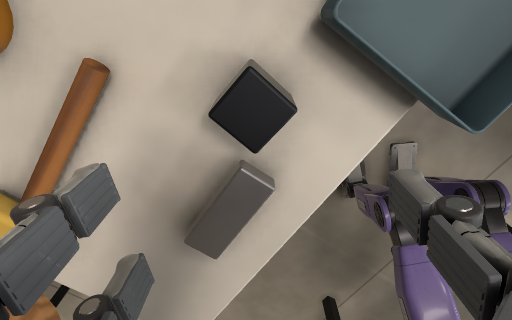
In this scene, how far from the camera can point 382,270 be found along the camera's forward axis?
1473 mm

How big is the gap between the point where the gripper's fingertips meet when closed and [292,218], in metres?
0.250

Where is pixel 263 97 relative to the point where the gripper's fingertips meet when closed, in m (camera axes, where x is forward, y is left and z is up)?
(0.115, -0.006, 0.079)

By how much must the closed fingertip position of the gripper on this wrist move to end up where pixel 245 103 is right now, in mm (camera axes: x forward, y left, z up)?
(118, 10, 74)

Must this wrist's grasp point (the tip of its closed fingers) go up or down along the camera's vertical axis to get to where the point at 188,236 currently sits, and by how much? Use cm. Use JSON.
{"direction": "down", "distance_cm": 7.0}

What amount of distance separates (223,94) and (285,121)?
0.061 meters

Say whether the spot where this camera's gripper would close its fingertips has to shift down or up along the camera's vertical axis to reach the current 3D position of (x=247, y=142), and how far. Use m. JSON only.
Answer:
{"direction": "up", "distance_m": 0.040}

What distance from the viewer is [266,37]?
0.303 metres

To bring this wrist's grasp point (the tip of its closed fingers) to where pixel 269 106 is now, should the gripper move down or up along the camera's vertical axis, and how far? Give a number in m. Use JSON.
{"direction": "up", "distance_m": 0.072}

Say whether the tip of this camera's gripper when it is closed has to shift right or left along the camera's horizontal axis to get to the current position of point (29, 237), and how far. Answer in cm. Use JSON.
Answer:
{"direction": "left", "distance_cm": 7.1}

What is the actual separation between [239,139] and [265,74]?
0.066m

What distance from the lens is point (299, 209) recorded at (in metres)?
0.386

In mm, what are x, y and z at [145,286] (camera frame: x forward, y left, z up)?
(159, 58, -66)

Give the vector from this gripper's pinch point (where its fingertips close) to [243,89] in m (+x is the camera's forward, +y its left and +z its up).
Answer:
(0.113, 0.011, 0.085)

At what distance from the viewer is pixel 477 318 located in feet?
0.297

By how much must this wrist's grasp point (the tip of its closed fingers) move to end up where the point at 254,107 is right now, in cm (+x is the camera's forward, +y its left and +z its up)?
(11.9, 0.2, 7.1)

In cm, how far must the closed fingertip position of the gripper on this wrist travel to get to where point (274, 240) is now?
26.9

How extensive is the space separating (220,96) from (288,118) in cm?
6.8

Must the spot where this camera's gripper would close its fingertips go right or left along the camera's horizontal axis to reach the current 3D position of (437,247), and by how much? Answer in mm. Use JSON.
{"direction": "right", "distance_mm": 63}

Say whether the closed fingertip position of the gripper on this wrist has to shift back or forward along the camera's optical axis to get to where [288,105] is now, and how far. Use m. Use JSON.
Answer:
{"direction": "forward", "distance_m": 0.118}
